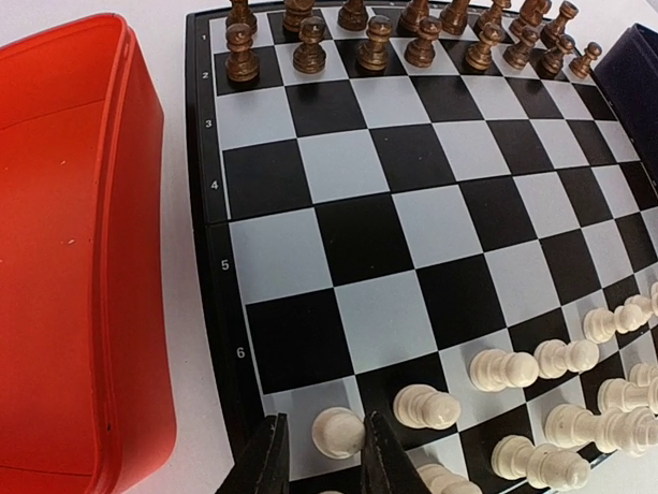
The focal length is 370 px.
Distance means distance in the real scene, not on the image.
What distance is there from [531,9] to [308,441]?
26.9 cm

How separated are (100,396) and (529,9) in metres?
0.288

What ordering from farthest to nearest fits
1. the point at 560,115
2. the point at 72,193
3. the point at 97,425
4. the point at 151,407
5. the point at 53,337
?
the point at 560,115, the point at 72,193, the point at 53,337, the point at 151,407, the point at 97,425

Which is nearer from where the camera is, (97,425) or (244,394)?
(97,425)

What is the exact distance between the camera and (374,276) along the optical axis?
0.132 metres

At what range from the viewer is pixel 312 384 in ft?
0.383

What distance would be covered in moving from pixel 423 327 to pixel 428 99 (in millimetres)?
109

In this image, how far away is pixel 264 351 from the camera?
0.390 ft

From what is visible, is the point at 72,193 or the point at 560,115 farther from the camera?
the point at 560,115

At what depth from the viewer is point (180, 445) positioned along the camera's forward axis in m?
0.117

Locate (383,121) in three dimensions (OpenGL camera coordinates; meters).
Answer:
(0.025, 0.056, -0.156)

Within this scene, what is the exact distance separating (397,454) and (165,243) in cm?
12.0

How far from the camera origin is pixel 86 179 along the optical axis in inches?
5.75

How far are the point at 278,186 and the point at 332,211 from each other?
0.023m

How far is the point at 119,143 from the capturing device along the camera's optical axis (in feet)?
0.336

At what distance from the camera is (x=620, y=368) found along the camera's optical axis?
0.129 m

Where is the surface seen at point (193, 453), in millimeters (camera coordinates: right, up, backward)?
(-51, -78, -116)

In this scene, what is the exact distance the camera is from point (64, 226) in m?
0.138

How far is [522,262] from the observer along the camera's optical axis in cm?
14.0

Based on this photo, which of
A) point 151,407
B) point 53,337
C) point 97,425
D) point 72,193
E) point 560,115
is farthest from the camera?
point 560,115

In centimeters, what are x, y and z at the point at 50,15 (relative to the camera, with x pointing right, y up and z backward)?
(-22.3, 18.6, -19.2)

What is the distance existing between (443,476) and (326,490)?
3.9 centimetres

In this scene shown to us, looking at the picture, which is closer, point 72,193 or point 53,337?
point 53,337
